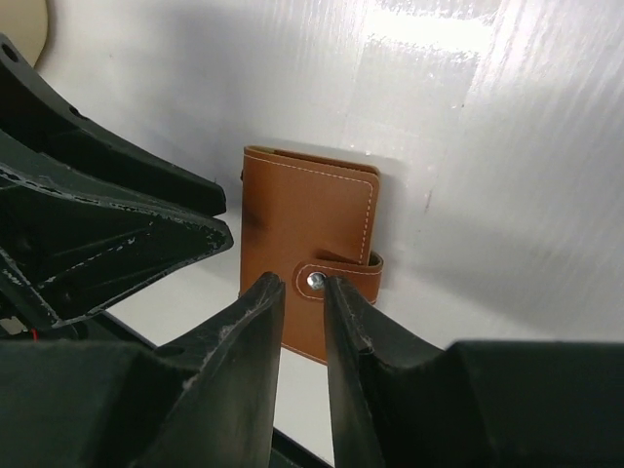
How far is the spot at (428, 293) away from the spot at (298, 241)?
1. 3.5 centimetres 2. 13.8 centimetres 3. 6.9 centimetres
3. 6.9 centimetres
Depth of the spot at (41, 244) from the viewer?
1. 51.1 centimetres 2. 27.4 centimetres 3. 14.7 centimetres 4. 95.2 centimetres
3. 14.7 centimetres
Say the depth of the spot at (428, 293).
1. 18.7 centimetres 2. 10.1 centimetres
1. 18.7 centimetres
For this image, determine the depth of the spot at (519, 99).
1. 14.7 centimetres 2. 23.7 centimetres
1. 14.7 centimetres
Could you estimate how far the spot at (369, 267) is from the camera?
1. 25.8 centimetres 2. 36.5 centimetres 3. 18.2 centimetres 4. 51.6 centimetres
3. 18.2 centimetres
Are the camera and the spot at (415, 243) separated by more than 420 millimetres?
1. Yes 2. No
2. No
